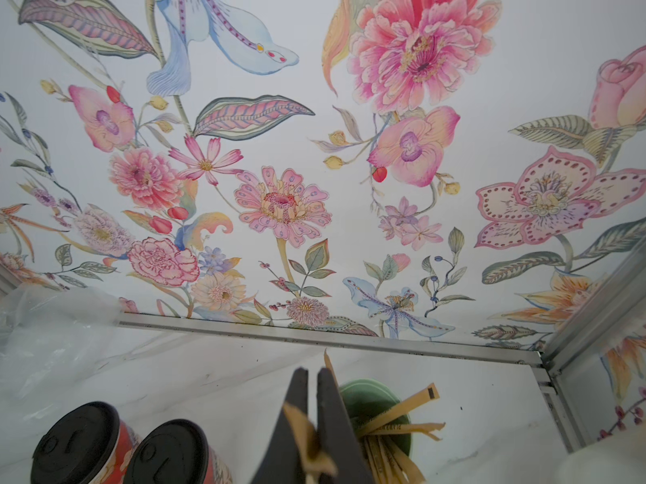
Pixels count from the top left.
How far back from the lens is the surface at (425, 162)?
33.8 cm from the camera.
How do the surface at (477, 26) and the surface at (8, 217) compare, which is closer to the camera?
It looks like the surface at (477, 26) is nearer.
Is the surface at (102, 309) more than 100 cm from where the picture was taken? (Y/N)
N.
The surface at (413, 344) — depth?
Looks like 56.9 cm.
